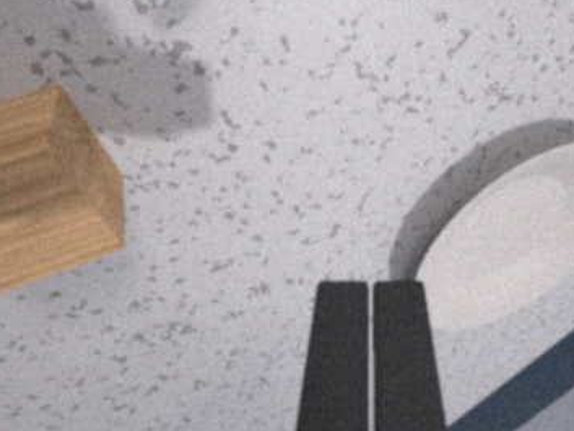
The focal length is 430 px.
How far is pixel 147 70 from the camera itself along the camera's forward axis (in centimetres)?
14.7

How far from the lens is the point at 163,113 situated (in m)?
0.158

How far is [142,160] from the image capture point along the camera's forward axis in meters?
0.168

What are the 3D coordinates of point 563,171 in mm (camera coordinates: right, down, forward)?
(165, -26, 228)

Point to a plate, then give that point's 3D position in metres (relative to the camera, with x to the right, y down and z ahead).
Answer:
[524,235], at (0.162, 0.014, 0.268)

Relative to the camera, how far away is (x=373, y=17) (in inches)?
5.92

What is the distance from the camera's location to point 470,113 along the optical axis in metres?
0.191

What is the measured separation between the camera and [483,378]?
43.6 cm

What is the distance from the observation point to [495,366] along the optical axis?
0.425 metres

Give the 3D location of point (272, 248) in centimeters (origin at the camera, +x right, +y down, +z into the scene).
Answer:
(-0.4, 1.6, 21.6)

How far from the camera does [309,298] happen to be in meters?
0.251

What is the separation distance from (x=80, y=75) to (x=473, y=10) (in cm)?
14.0

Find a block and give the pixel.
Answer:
(7, 191)
